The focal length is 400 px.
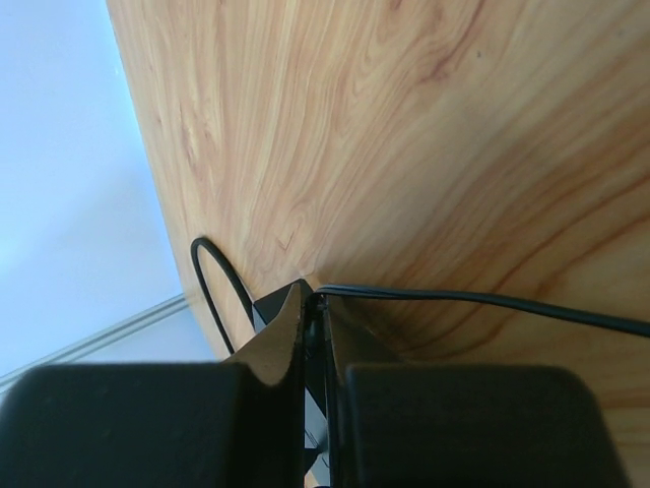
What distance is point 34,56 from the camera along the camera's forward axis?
32.1 cm

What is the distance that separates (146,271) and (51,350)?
0.30 m

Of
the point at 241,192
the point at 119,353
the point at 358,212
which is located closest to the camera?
the point at 358,212

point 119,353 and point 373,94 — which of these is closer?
point 373,94

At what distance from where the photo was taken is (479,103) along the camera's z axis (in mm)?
65

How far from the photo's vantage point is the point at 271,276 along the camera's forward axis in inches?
8.50

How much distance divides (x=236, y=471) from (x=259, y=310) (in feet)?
0.42

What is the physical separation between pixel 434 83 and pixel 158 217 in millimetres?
606

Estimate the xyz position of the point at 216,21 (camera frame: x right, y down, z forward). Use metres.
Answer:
(-0.037, -0.079, 0.141)

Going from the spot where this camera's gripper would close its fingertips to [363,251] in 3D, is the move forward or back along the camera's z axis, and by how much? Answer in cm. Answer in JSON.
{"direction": "back", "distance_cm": 3.1}

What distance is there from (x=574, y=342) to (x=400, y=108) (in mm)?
54

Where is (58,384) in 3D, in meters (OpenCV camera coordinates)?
(-0.022, 0.012, 0.033)

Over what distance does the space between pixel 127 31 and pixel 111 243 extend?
0.41 m

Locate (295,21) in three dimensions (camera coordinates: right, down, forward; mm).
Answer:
(-6, -56, 100)

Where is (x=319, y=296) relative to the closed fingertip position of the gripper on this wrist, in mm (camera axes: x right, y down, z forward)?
(1, -2, -18)

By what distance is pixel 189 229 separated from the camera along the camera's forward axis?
0.42 meters

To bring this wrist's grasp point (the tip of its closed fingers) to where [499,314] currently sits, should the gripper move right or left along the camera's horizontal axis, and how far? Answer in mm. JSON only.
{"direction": "right", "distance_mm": 38}

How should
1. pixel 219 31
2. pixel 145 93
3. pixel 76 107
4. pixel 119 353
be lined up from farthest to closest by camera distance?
pixel 119 353 > pixel 76 107 > pixel 145 93 > pixel 219 31

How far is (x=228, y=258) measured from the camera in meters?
0.30

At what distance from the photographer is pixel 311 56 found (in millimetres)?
100

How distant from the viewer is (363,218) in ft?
0.36

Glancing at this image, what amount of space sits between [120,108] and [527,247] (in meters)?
0.44

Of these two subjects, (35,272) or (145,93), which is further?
(35,272)

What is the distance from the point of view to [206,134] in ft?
0.69

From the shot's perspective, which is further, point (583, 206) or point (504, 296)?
point (504, 296)

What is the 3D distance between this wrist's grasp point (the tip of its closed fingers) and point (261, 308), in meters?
0.03

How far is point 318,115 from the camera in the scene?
10.9cm
